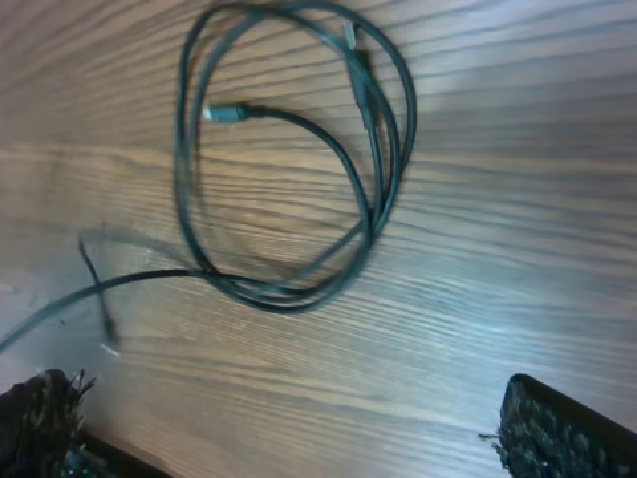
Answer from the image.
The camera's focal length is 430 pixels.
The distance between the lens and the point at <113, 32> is 27.4 centimeters.
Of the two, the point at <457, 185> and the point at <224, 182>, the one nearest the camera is the point at <457, 185>.
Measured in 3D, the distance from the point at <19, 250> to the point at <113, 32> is 28.8 centimeters.
